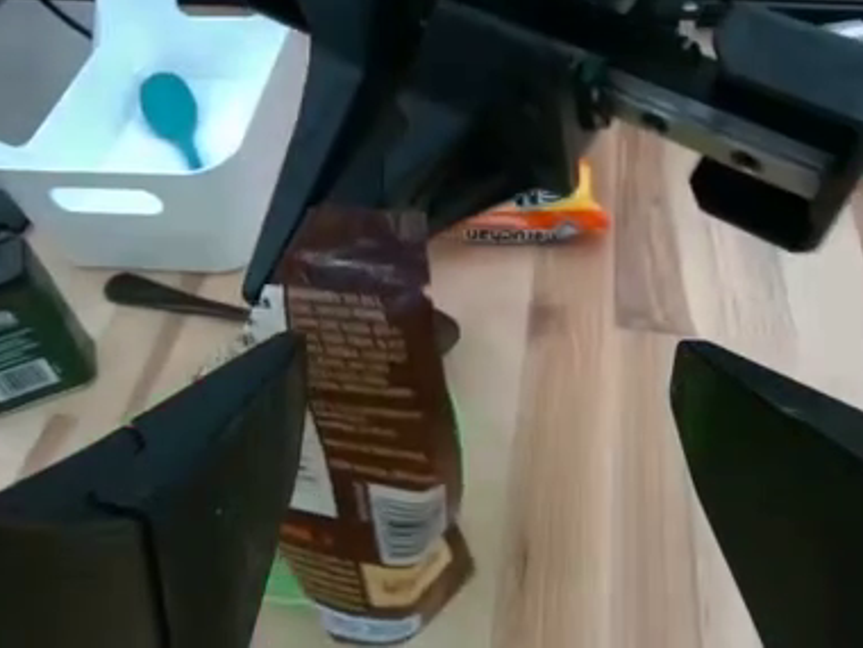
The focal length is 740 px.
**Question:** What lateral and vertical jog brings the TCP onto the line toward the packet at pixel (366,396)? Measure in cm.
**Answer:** 2.2 cm to the left, then 2.5 cm down

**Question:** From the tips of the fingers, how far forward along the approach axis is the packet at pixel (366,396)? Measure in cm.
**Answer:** around 3.3 cm

